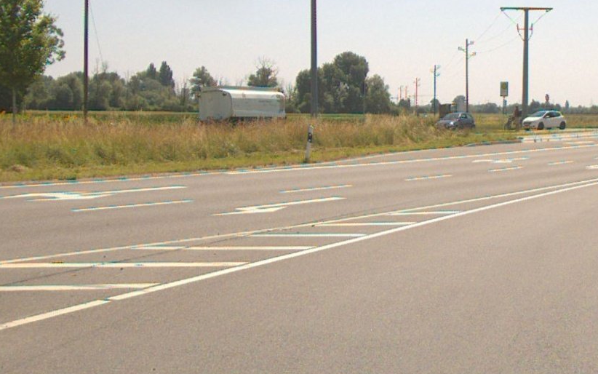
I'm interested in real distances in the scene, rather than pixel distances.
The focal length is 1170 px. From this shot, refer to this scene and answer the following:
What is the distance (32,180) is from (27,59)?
9.58 m

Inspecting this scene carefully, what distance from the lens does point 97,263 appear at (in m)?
11.9

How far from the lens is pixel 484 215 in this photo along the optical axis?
1901cm

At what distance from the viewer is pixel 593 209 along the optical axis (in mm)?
20926

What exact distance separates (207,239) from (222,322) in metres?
5.70

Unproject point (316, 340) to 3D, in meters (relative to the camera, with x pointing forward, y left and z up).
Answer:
(8.35, -0.12, -1.03)

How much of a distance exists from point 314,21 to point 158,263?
46.5 meters

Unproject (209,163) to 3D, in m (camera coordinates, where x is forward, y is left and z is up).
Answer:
(31.51, 2.36, 0.60)

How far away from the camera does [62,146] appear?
29.5 m

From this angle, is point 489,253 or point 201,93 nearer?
point 489,253

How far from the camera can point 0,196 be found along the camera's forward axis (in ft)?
66.4

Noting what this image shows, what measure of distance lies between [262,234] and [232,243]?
3.59 feet

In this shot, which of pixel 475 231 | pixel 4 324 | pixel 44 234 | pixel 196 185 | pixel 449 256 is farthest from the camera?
pixel 196 185

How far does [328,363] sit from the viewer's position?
7.66 meters

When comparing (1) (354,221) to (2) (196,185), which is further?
(2) (196,185)

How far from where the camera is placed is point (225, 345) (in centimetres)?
814

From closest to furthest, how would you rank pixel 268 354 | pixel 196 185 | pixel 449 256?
pixel 268 354, pixel 449 256, pixel 196 185

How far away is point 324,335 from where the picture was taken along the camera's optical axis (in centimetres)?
842

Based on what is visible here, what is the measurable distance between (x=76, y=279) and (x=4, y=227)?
15.4 ft

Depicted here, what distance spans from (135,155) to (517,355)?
81.7 feet

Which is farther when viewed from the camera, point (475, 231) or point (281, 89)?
point (281, 89)

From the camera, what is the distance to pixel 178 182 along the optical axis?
2501 centimetres

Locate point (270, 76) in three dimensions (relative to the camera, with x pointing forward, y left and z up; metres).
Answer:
(69.13, 1.62, 6.22)
